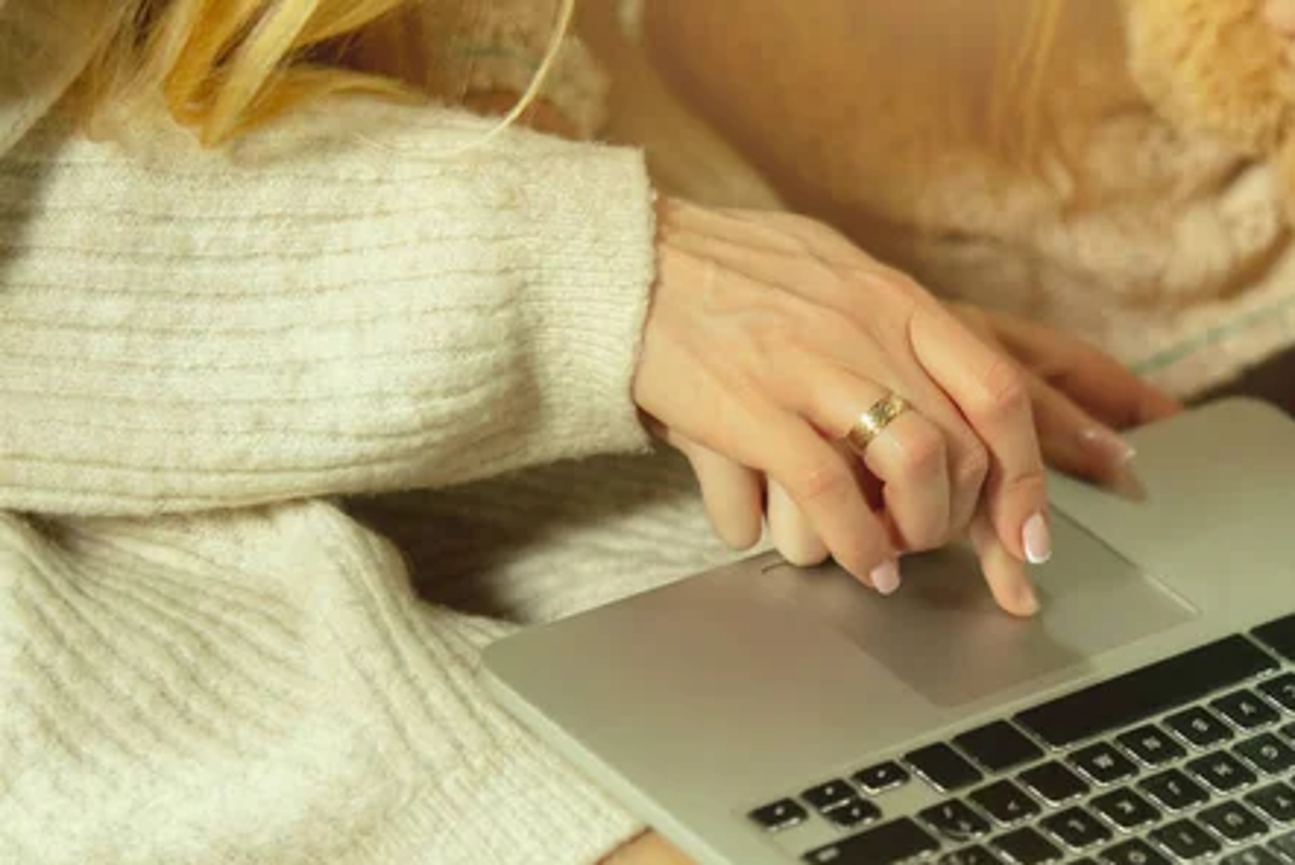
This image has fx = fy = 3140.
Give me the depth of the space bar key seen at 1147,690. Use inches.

40.0 inches.

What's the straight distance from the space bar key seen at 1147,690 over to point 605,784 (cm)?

18.0 centimeters.

